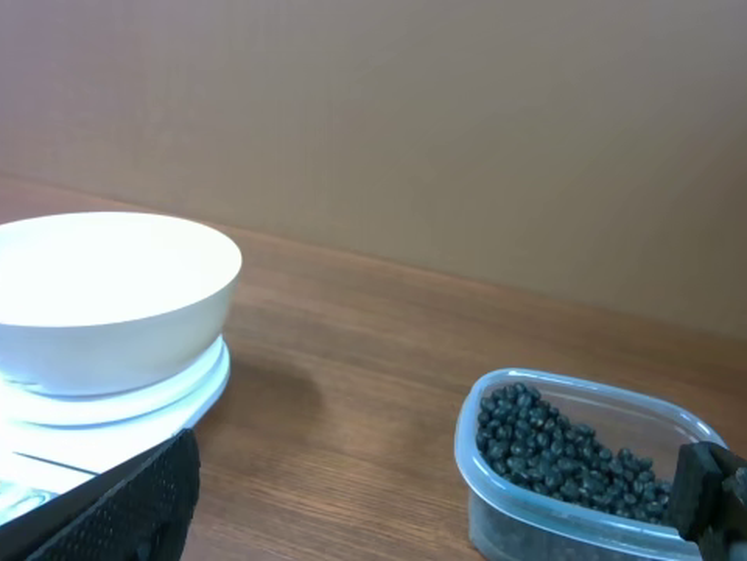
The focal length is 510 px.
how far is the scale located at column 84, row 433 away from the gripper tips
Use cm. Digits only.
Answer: 29.3
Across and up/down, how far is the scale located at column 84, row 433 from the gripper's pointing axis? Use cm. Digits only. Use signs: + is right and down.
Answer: (-21.1, 13.2)
